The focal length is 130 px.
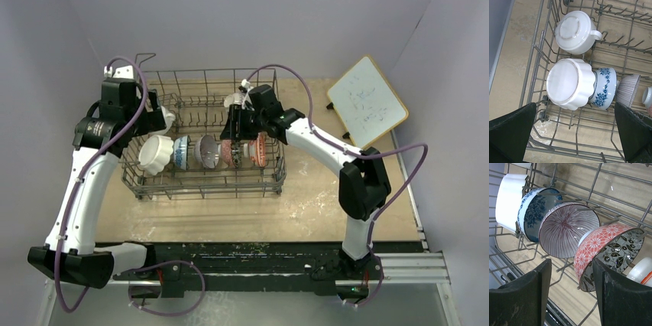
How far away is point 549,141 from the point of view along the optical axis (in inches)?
16.89

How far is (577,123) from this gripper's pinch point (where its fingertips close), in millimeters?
284

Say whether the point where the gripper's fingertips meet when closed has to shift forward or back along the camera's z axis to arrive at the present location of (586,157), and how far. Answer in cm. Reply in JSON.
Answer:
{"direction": "forward", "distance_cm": 12.7}

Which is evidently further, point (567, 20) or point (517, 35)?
point (517, 35)

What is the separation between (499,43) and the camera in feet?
1.515

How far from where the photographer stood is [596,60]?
17.25 inches

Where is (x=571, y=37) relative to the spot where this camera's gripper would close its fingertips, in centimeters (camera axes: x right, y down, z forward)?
(-0.3, -13.3, 17.6)

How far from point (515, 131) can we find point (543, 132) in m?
0.351

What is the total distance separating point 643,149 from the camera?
0.077m

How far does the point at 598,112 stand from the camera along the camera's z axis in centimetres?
42.9

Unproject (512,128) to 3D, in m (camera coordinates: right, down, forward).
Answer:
(-0.043, 0.035, 0.101)

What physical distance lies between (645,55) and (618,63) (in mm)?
102

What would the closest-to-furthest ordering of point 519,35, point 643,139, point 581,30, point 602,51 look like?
point 643,139 → point 581,30 → point 602,51 → point 519,35

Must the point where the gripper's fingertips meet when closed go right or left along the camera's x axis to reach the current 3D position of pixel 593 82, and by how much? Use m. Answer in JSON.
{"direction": "right", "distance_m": 0.049}

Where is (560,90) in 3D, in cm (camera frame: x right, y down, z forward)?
(-2.3, 2.2, 32.5)

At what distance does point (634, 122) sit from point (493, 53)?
19.74 inches

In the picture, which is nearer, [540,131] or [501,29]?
[540,131]

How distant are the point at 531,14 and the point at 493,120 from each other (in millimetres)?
443

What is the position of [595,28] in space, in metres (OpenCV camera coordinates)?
(0.066, -0.137, 0.340)

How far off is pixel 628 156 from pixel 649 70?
0.412m

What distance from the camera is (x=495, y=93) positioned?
1.455 feet

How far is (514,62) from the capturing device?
447mm

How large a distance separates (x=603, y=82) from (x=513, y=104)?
30.2 cm

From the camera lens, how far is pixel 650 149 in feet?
0.223

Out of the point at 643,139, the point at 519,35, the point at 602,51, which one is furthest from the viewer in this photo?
the point at 519,35

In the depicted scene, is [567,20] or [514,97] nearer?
[567,20]

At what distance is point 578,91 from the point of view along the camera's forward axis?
0.295 metres
